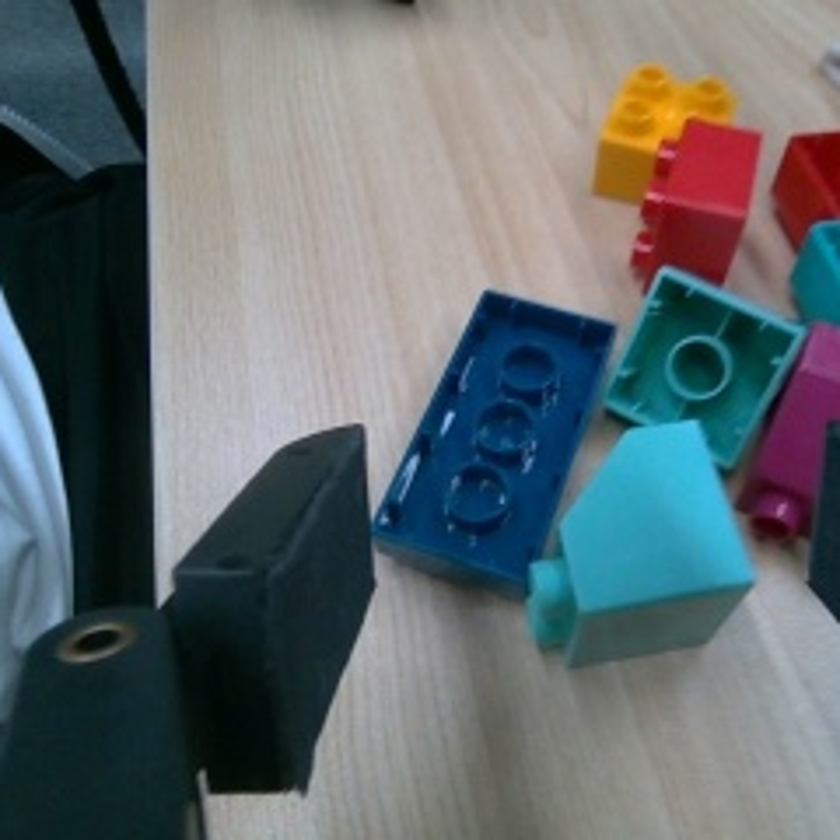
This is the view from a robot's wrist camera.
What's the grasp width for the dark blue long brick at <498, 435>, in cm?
3.2 cm.
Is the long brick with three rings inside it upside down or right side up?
Upside down
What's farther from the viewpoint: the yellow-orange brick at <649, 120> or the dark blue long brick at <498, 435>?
The yellow-orange brick.
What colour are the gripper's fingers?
The gripper's fingers are black.
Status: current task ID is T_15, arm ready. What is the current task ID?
The current task ID is T_15.
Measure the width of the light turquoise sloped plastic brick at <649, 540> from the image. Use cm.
3.3 cm.
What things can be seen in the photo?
Several colourful toy bricks lie on a wooden table, with black gripper fingers at the edges of the view.
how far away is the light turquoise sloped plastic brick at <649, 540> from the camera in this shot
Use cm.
12.3 cm.
